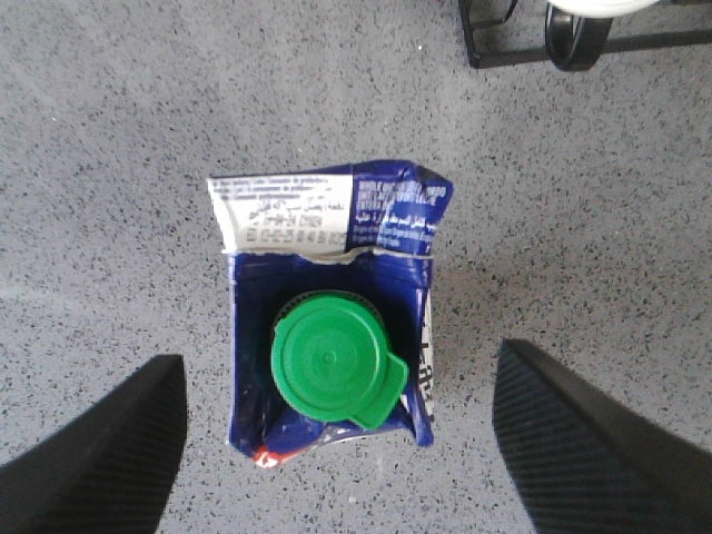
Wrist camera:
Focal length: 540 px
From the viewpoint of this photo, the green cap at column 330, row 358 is 141 mm away.
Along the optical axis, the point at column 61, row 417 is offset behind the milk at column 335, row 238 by 178 mm.
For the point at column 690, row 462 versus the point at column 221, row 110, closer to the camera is the point at column 690, row 462.
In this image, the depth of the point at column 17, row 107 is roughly 374 mm.
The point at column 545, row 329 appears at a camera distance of 335 mm.
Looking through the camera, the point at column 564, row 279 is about 342 mm away.
